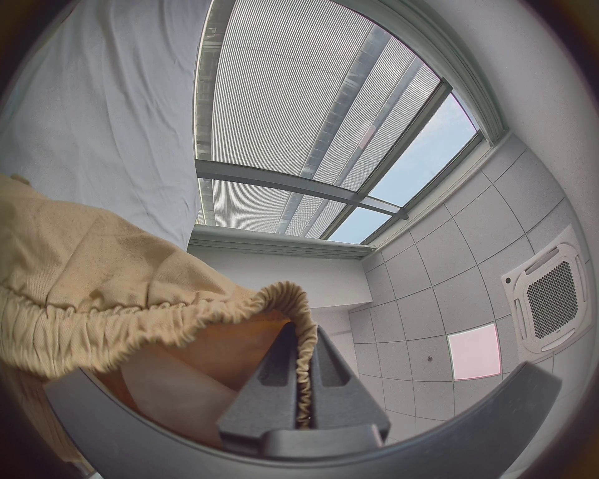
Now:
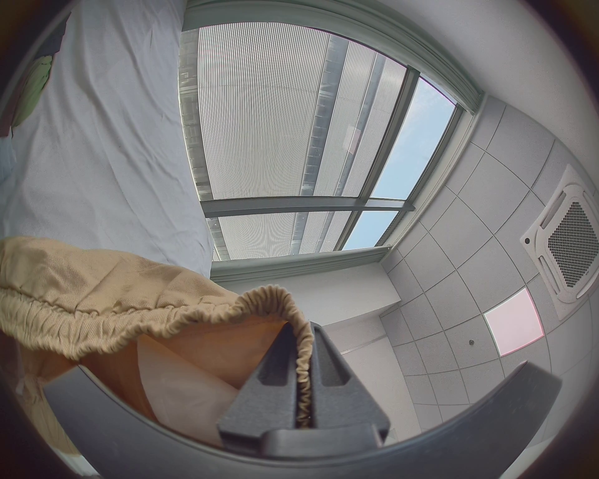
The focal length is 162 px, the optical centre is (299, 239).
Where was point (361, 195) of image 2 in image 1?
[359, 190]
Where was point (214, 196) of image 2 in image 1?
[212, 158]
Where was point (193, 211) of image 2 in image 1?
[185, 168]
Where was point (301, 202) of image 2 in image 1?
[299, 183]
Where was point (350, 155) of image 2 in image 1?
[359, 149]
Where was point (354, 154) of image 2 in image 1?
[363, 149]
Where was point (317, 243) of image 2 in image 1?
[304, 227]
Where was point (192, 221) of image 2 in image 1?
[181, 177]
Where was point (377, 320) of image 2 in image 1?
[345, 314]
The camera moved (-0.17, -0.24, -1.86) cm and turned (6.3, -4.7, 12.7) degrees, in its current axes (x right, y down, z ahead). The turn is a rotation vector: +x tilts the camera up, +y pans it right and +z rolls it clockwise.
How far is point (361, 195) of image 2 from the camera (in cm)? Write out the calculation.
Same point in image 1: (359, 190)
Lens distortion: small
Without the rotation = (359, 190) rotated by (-6.3, 4.7, -12.7) degrees = (362, 194)
Shift in x = 362 − 361 = 1 px, too small to triangulate
Depth ≈ 176.9 cm
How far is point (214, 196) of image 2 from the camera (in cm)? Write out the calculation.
Same point in image 1: (212, 158)
Lens distortion: too large to triangulate
Depth ≈ 132.9 cm
